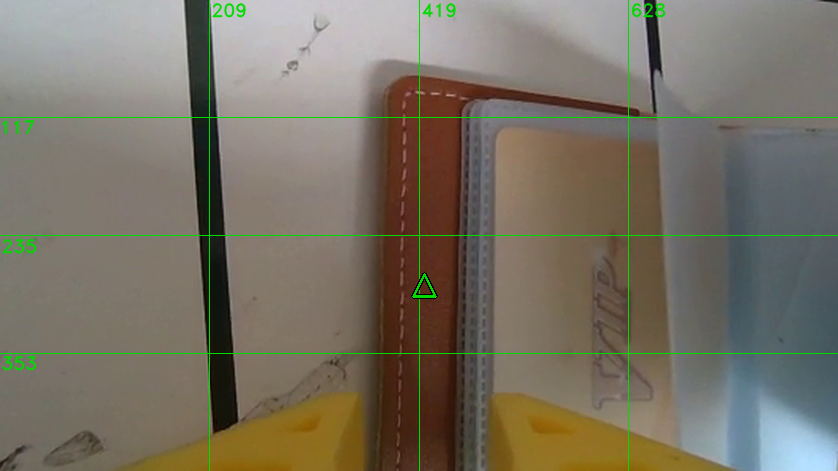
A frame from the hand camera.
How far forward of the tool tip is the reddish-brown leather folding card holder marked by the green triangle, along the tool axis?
18mm
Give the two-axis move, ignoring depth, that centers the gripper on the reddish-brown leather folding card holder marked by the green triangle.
0mm left, 12mm up
